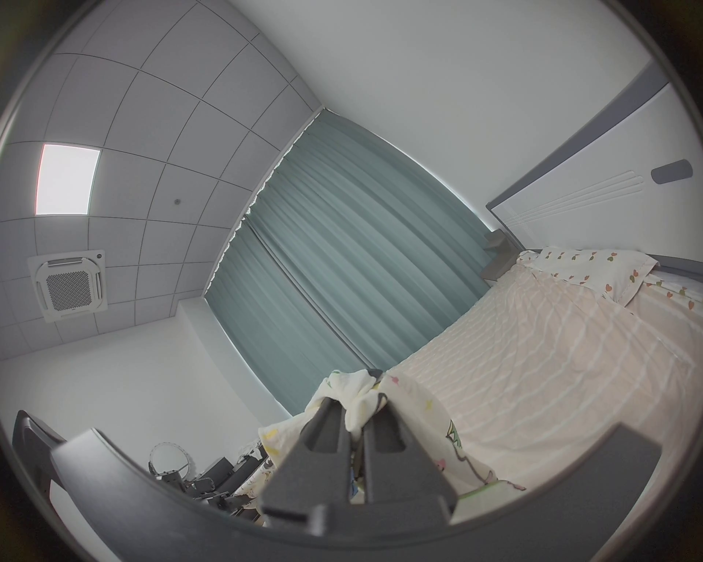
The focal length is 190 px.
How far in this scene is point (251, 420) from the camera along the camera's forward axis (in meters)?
2.013

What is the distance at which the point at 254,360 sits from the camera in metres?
2.452

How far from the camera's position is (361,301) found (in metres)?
1.840

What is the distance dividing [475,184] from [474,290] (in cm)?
91.5

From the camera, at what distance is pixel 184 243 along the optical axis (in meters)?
1.802

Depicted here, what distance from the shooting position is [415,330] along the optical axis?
169.6 cm

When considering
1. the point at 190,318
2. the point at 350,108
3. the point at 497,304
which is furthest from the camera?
the point at 190,318

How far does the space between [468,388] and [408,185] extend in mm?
1628

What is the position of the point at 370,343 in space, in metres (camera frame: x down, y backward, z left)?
(0.633, -1.851, -0.198)

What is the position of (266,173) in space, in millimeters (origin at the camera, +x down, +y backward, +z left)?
(-1324, -2033, 1045)

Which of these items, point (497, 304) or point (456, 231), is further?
point (456, 231)

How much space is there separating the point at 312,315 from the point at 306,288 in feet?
0.996

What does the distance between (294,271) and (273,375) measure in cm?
152.3

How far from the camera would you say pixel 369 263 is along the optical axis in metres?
1.777

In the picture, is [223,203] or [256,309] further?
[256,309]

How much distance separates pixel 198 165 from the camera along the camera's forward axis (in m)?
1.314

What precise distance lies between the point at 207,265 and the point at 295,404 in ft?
7.816

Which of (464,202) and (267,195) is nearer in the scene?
(464,202)

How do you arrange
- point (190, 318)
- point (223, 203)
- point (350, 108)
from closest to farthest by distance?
point (350, 108) → point (223, 203) → point (190, 318)

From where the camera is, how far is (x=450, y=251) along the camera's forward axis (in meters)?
1.541

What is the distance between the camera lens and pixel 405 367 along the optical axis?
134.0 cm

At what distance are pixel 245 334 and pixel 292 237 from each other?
5.193ft

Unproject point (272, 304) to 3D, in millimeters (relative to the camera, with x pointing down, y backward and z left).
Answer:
(294, -2212, 955)
